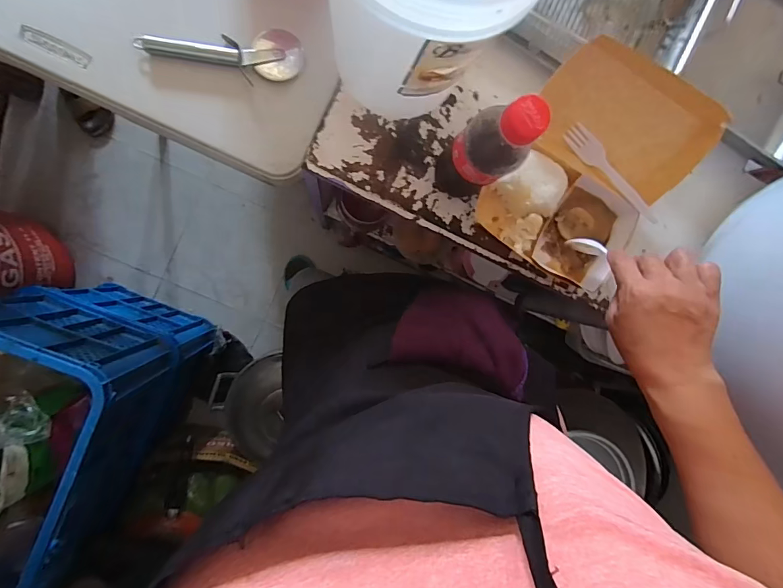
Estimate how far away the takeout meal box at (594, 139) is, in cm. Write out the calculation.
Endpoints: (663, 68), (529, 262)
True size: about 25.5 cm
Apparent size = sqrt((663 - 529)^2 + (262 - 68)^2) = 236 px
Focal length: about 420 px
Depth = focal length * true size / apparent size = 420 * 25.5 / 236 = 45.4 cm
